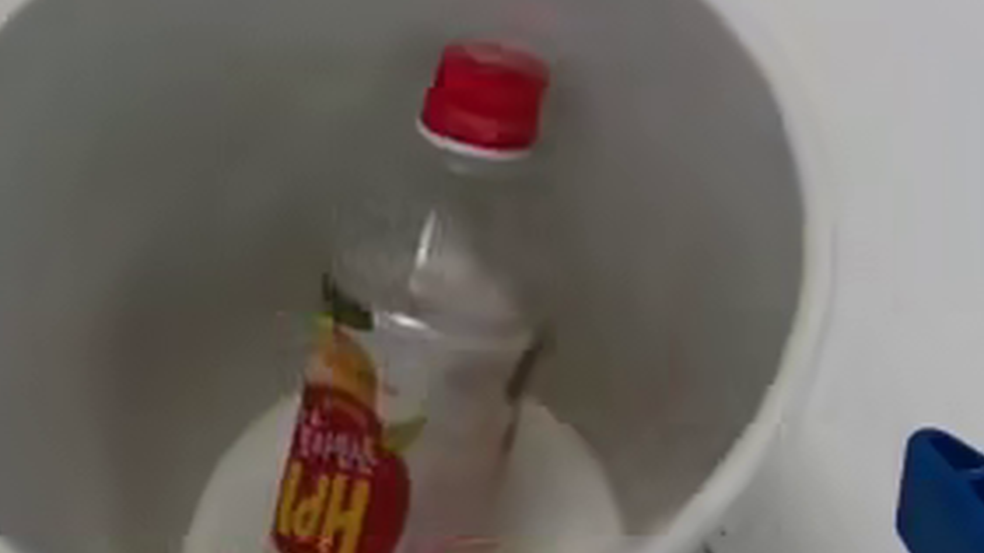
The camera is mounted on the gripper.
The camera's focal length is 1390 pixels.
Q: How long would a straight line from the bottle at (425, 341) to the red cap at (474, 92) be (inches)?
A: approximately 2.6 in
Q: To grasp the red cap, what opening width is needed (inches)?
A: approximately 1.2 in
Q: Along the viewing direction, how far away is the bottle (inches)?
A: approximately 14.2 in
